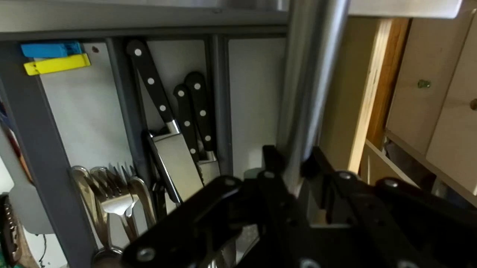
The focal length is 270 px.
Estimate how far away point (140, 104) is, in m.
0.340
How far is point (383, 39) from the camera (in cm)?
24.0
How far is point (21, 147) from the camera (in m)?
0.308
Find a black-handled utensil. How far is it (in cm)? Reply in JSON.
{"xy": [186, 120], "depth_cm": 34.3}
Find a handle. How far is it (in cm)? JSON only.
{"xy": [194, 81], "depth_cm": 32.4}
